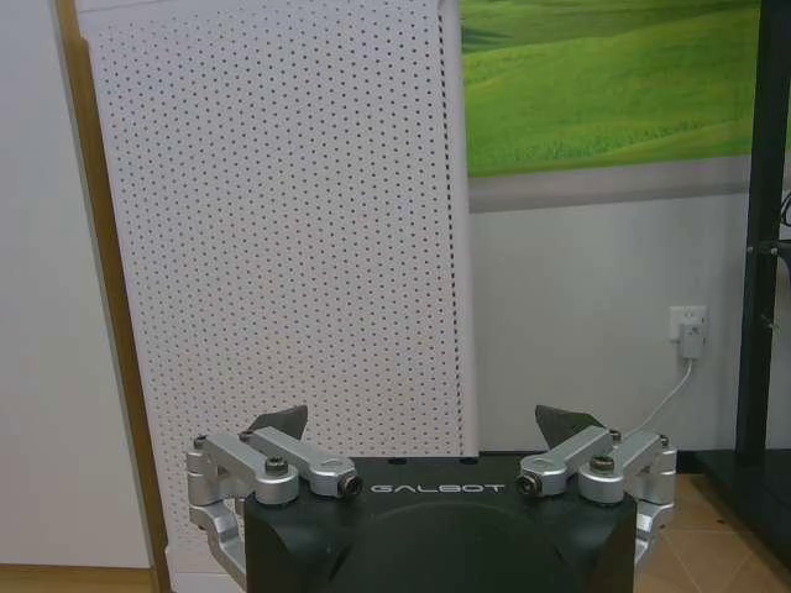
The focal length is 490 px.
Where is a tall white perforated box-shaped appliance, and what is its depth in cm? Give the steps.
Position in the image: (286, 247)
Endpoints: (125, 276), (466, 216)
Span in pixels = √((466 − 125)² + (276 − 216)²) = 346 px
Physical span ≈ 53.7 cm
Distance from the camera = focal length × physical span ÷ span in pixels = 490 × 53.7 ÷ 346 = 76.0 cm
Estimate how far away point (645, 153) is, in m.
1.10
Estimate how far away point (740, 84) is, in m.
1.05
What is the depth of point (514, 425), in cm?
128.5
